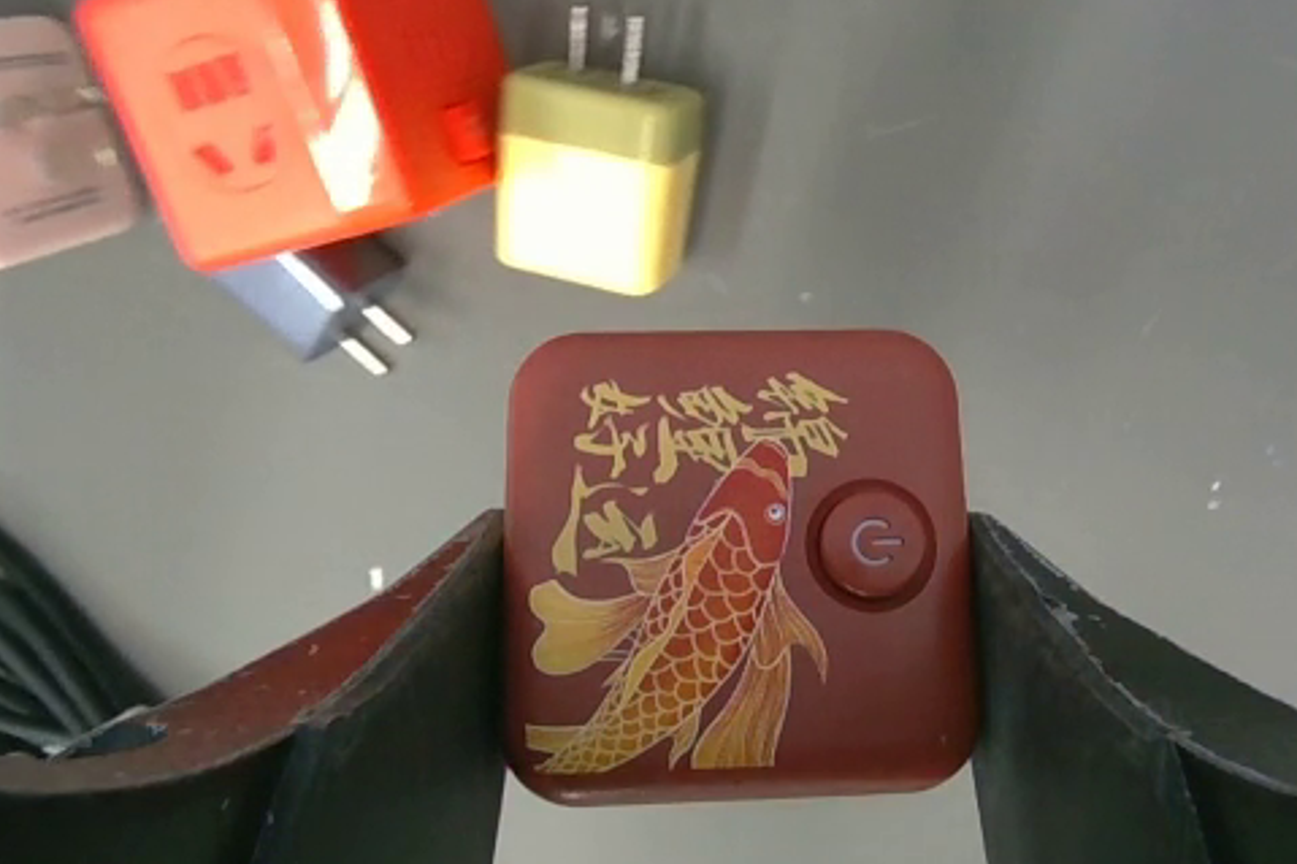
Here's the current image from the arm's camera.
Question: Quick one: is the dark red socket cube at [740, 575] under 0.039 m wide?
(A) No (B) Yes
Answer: (A)

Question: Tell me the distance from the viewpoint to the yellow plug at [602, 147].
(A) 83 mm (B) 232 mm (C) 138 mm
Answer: (B)

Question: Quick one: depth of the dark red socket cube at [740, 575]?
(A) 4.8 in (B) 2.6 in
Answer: (A)

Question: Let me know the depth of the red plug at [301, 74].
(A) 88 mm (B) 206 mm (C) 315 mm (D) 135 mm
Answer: (B)

